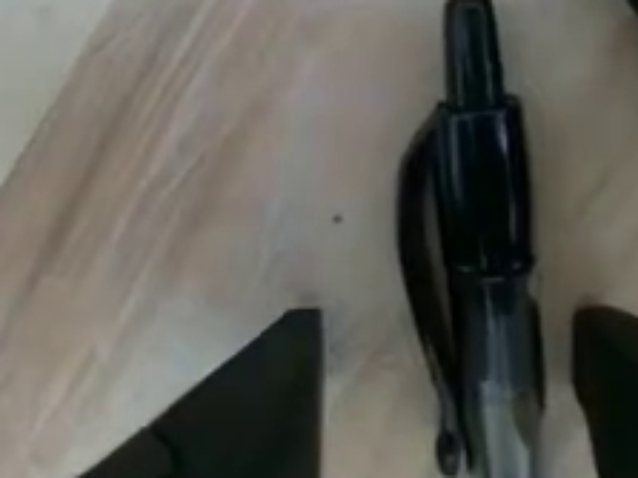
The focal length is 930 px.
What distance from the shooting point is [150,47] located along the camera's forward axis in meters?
0.085

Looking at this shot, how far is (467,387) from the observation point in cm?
9.1

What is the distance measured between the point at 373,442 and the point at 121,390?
1.04 inches

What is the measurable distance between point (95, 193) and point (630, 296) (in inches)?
2.07

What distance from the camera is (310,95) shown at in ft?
0.280

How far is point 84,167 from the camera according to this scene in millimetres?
90

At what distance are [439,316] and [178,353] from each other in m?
0.027

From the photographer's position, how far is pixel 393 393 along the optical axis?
3.72 inches

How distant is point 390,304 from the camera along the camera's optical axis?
91 millimetres

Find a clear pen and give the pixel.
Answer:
[493,336]

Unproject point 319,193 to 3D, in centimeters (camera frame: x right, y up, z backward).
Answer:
(0.0, 0.4, -8.8)

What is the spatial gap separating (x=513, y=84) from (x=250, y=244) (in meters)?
0.029

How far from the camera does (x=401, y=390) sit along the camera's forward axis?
0.310 feet

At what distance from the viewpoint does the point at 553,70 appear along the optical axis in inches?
3.24

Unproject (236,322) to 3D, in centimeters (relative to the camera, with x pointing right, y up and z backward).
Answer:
(-0.8, -0.8, -9.4)
